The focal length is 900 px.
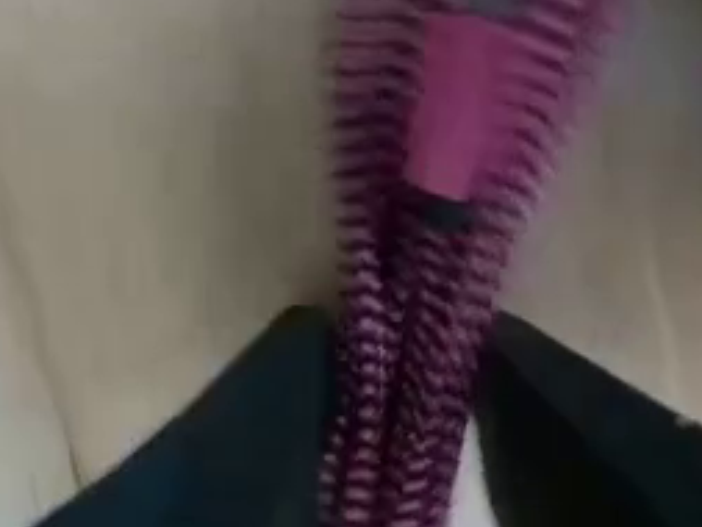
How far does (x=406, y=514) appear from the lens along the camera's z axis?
9.3 centimetres

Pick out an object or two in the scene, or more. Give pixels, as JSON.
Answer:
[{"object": "pink cable", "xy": [425, 178]}]

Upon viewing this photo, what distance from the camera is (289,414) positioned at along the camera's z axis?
3.04 inches

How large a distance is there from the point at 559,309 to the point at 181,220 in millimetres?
45

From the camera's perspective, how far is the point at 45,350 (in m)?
0.113

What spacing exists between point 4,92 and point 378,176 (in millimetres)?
48

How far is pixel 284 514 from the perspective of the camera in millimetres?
65

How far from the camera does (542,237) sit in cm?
9.7

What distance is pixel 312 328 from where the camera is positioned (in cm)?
10.0

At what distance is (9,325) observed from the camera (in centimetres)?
11.2

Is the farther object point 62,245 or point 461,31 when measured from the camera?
point 62,245

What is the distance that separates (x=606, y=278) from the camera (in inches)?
3.92

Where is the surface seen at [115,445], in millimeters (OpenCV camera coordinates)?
(-30, 23, 116)

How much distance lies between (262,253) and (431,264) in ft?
0.089

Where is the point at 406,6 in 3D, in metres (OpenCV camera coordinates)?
(0.005, -0.025, 0.085)

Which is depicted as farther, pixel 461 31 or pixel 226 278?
pixel 226 278

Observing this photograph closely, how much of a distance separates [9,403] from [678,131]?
86 mm
